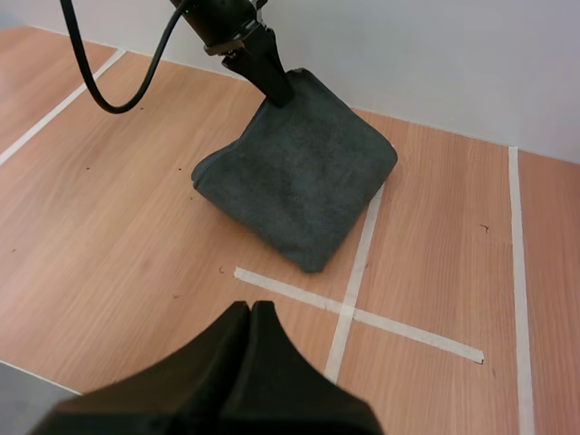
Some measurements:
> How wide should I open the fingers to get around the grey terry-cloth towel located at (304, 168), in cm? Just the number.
15.0
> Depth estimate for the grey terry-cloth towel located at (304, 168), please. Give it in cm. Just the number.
37.1
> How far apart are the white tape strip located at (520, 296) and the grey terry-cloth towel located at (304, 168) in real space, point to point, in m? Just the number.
0.257
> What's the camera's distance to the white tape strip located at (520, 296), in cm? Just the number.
35.4
